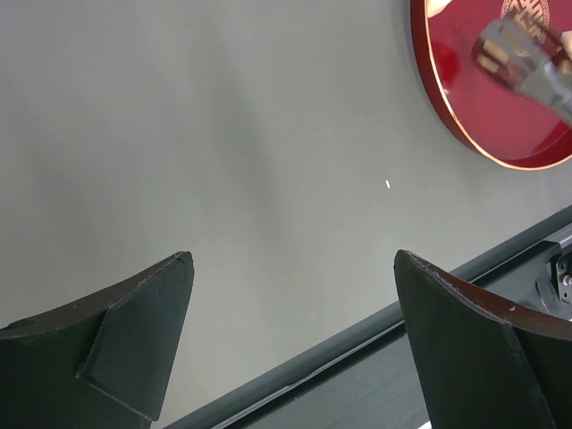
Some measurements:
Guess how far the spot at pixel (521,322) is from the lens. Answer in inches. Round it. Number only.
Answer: 3
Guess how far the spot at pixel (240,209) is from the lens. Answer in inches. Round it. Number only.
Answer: 11
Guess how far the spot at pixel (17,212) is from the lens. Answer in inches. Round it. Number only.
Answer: 9
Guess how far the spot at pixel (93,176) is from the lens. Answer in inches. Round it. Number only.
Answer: 9
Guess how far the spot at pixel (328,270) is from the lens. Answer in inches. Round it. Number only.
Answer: 12
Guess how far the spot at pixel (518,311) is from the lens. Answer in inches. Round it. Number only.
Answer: 3
